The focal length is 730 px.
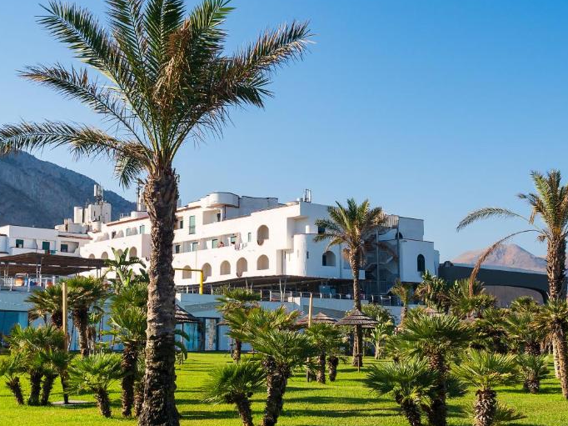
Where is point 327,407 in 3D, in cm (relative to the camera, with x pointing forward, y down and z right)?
(1946, 523, 118)

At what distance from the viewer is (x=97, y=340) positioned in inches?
1562

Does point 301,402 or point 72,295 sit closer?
point 301,402

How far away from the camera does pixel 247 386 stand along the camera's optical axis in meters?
14.5

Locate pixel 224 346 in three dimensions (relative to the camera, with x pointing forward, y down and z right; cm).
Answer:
(5597, 1028, -458)

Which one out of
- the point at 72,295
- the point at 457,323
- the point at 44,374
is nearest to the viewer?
the point at 457,323

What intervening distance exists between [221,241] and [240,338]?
5277cm

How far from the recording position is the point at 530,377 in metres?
23.8

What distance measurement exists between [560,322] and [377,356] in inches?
621

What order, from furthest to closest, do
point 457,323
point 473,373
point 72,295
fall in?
point 72,295 → point 457,323 → point 473,373

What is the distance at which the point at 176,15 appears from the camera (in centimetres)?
1252

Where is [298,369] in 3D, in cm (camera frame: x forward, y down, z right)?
(2036, 441, 41)

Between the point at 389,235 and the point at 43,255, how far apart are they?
33112 mm

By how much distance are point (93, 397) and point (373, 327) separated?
1743 cm

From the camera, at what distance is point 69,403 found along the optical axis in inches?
779

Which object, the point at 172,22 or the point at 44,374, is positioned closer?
the point at 172,22

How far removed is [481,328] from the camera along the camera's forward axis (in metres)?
25.3

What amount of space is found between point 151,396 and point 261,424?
4.63 meters

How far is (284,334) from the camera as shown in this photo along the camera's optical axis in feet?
50.8

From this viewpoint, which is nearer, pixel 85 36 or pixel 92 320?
pixel 85 36

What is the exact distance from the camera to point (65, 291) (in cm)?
2265

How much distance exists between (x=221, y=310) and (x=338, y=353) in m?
9.40

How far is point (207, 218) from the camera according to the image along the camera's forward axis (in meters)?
73.4
